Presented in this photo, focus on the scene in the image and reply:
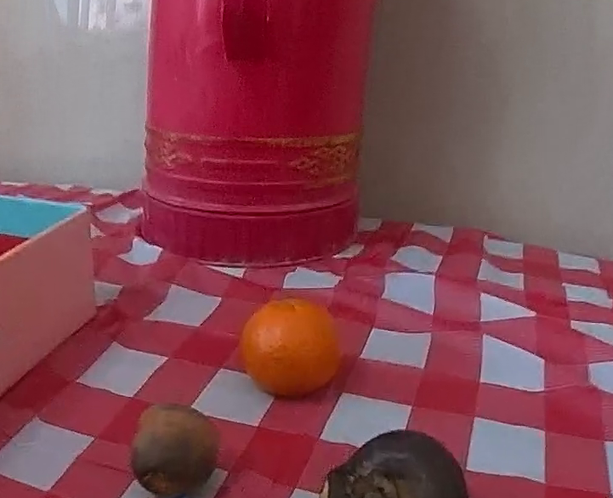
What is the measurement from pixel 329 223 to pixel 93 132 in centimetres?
28.3

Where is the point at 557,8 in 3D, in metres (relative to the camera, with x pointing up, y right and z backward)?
(0.184, 0.176, -0.417)

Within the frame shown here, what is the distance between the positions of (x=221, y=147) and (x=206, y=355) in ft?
0.441

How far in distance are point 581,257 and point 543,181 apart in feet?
0.220

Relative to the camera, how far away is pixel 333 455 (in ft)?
0.716

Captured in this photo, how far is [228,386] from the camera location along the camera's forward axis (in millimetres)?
259

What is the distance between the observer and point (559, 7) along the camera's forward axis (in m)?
0.416

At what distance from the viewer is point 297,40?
0.343 metres

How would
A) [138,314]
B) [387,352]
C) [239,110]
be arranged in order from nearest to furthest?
[387,352]
[138,314]
[239,110]

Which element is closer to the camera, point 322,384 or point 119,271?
point 322,384

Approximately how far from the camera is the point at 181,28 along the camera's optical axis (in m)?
0.351

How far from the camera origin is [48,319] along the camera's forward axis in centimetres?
27.0

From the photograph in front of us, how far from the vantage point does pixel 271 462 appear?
0.214 meters

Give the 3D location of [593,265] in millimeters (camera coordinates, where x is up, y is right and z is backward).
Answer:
(-8, 201, -415)

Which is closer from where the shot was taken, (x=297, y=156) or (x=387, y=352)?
(x=387, y=352)

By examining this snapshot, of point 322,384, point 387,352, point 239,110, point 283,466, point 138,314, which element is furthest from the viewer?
point 239,110

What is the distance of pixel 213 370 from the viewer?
0.270 m

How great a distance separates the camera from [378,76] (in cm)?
47.3

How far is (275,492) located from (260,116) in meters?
0.221

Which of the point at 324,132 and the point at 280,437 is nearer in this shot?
the point at 280,437

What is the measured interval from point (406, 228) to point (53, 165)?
1.153 ft

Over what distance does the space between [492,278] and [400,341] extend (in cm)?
11.0

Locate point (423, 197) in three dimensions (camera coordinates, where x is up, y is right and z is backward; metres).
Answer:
(0.041, 0.091, -0.489)
